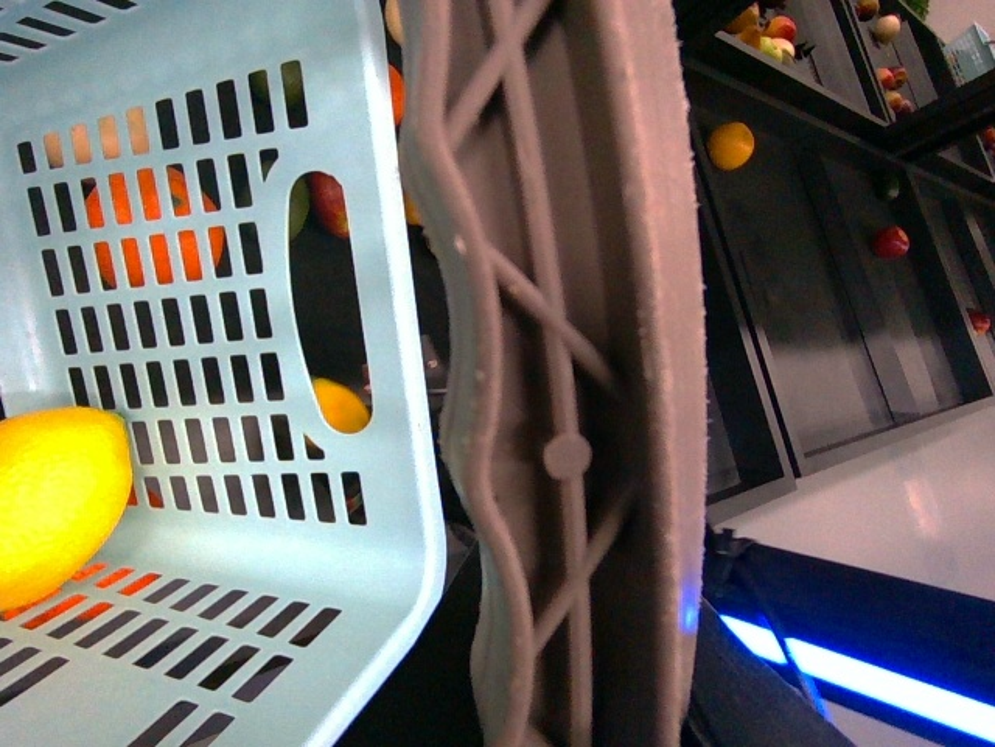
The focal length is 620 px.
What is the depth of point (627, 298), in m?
0.066
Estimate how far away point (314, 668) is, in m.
0.216
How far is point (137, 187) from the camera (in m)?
0.261
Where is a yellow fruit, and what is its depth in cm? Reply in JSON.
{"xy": [55, 498], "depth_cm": 24.6}
